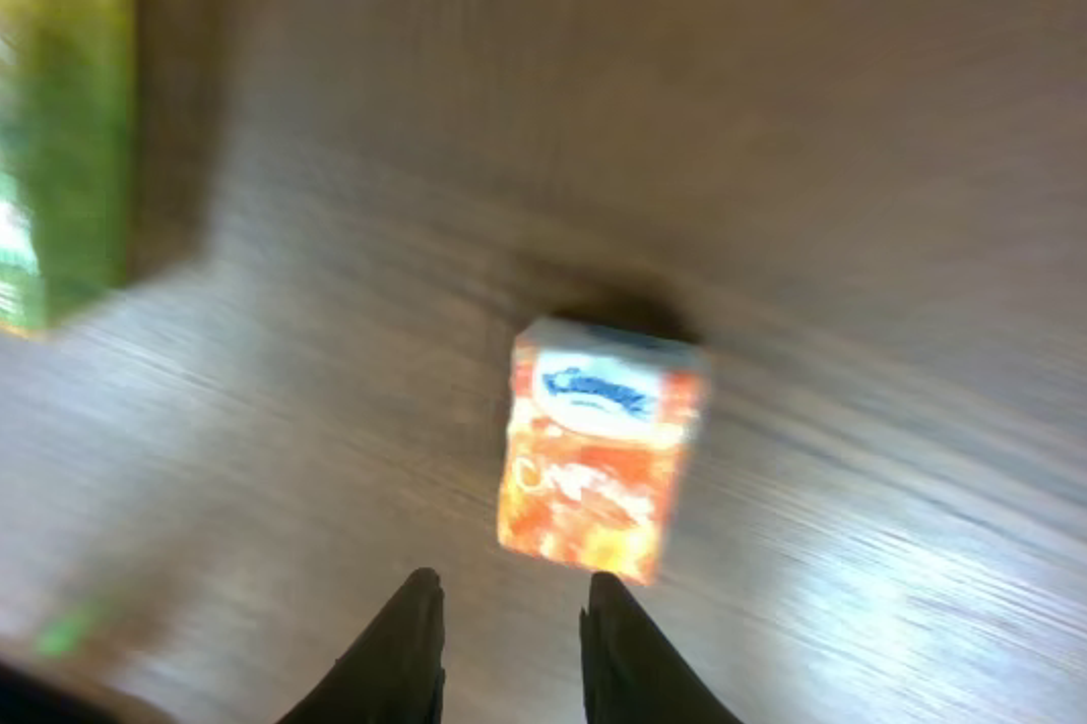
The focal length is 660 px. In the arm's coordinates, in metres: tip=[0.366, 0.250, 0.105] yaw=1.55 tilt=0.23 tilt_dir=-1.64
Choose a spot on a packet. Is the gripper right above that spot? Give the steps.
Packet: at (608, 385)
Going straight down, the gripper lands at: (580, 384)
Error right in the image ~ 0.006 m
Error up in the image ~ 0.000 m
Image right, in the arm's axes = (cos(yaw), sin(yaw)) = (cos(1.55), sin(1.55)) = (0.021, 1.000)
Image up, in the arm's axes = (-sin(yaw), cos(yaw)) = (-1.000, 0.021)
Move = error right * image right + error up * image up = 0.006 * (0.021, 1.000) + 0.000 * (-1.000, 0.021) = (0.000, 0.006) m
New position = tip + move = (0.366, 0.250) + (0.000, 0.006) = (0.366, 0.256) m
Length of the move = sqrt(0.000**2 + 0.006**2) = 0.006 m
Lined up (within 0.02 m)? 0.006 < 0.02, so yes
